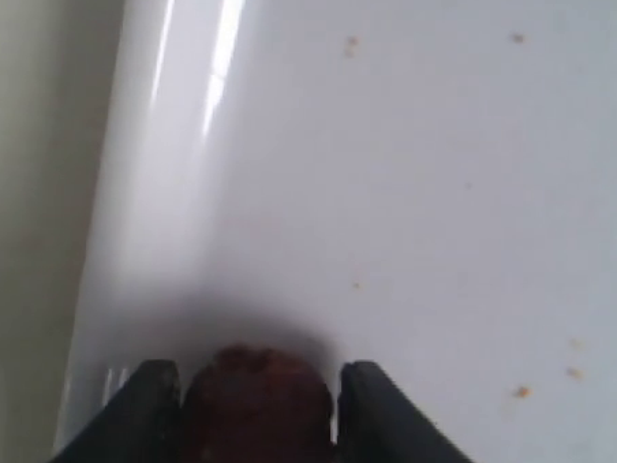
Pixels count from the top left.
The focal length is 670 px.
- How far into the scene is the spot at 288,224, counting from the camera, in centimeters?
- The camera is 12.3cm from the spot at 288,224.
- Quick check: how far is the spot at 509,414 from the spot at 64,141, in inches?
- I'd say 3.9in.
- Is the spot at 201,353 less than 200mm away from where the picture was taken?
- yes
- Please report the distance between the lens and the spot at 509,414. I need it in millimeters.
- Estimated at 134mm.
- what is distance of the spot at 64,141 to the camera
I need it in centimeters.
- 12.0cm from the camera.
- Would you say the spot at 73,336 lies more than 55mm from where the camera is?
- yes
